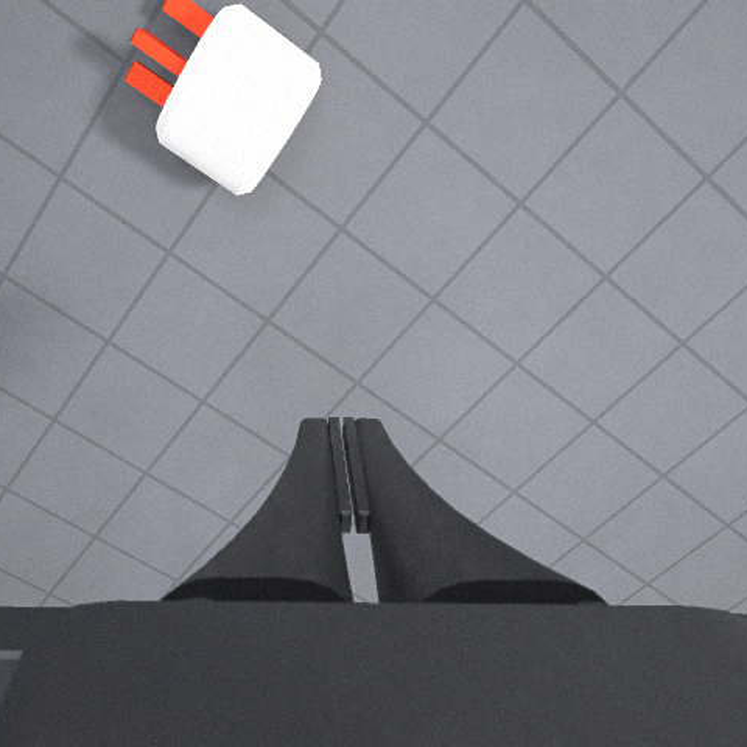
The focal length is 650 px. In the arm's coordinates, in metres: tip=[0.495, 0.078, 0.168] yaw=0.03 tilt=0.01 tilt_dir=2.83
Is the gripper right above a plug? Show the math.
Plug: pixel (226, 92)
Spot straight below the gripper: (314, 234)
Offset right in the image ≈ -0.026 m
Offset up in the image ≈ 0.047 m
Image right, in the arm's axes = (cos(yaw), sin(yaw)) = (cos(0.03), sin(0.03)) = (1.000, 0.030)
Image up, in the arm's axes = (-sin(yaw), cos(yaw)) = (-0.030, 1.000)
Move = offset right × image right + offset up × image up = -0.026 × (1.000, 0.030) + 0.047 × (-0.030, 1.000) = (-0.027, 0.046) m
Target = tip + move = (0.495, 0.078) + (-0.027, 0.046) = (0.468, 0.124) m
Distance to move = √((-0.027)² + 0.046²) = 0.053 m
Lined up (within 0.02 m)? 0.053 ≥ 0.02, so no
